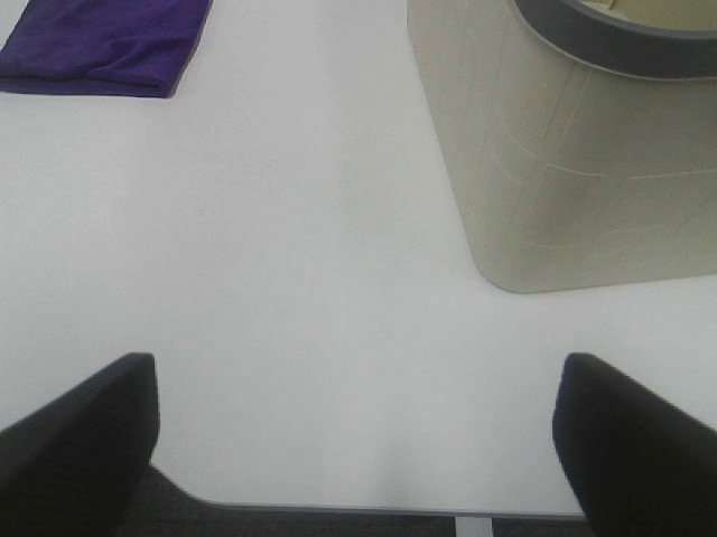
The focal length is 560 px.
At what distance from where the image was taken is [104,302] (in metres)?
0.376

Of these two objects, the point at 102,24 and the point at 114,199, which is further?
the point at 102,24

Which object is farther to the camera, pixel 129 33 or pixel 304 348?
pixel 129 33

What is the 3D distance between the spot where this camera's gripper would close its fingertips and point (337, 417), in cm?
22.5

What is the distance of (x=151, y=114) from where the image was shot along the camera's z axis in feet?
1.560

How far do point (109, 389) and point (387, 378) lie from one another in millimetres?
264

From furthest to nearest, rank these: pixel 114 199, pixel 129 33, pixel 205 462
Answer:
pixel 129 33, pixel 114 199, pixel 205 462

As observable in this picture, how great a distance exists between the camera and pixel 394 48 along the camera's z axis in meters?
0.529

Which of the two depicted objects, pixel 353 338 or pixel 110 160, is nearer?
pixel 353 338

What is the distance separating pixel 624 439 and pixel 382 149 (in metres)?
0.379

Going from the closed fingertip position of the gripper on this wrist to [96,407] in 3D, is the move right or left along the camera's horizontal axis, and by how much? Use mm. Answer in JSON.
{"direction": "left", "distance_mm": 43}

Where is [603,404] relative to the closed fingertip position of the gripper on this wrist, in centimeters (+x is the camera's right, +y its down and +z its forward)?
(4.4, -0.3, -1.8)

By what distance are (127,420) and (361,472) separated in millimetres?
238

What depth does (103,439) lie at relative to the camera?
9.5 cm

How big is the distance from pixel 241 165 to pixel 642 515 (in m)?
0.396

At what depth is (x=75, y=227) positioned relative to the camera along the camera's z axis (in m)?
0.409

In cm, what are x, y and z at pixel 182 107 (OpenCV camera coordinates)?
(-15.1, -12.1, 48.1)

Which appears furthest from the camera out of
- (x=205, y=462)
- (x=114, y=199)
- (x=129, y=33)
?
(x=129, y=33)

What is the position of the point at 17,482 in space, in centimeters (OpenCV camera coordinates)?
(-4.3, 3.0, 7.2)

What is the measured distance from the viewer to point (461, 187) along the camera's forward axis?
398mm

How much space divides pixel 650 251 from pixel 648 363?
71 millimetres

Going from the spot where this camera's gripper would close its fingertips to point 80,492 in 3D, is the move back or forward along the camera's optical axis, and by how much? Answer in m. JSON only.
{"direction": "back", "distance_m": 0.032}

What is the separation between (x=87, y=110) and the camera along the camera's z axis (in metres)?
0.478

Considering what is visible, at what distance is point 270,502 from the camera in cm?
30.8

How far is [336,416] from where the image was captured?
1.096 ft

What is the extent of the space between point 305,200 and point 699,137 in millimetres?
261

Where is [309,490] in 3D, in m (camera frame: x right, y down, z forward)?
(-0.027, 0.134, 0.312)
